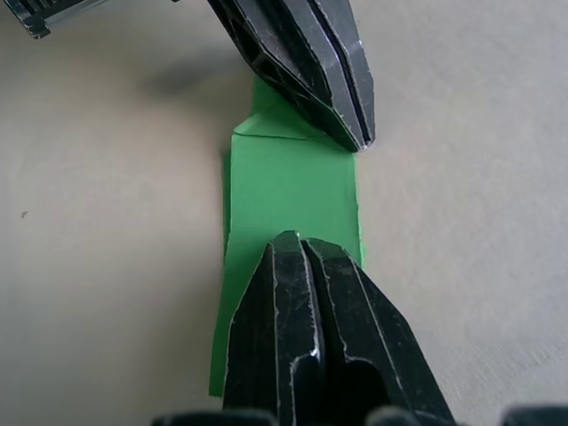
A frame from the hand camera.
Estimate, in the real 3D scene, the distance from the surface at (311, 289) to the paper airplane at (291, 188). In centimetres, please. 4.7
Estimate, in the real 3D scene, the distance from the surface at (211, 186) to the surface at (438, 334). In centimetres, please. 7.4
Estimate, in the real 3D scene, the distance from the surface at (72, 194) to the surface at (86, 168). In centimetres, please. 0.9
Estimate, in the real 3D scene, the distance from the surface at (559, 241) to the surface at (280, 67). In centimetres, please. 8.8
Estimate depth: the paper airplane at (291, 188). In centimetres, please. 11.4
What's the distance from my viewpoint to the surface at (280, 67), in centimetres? 10.6
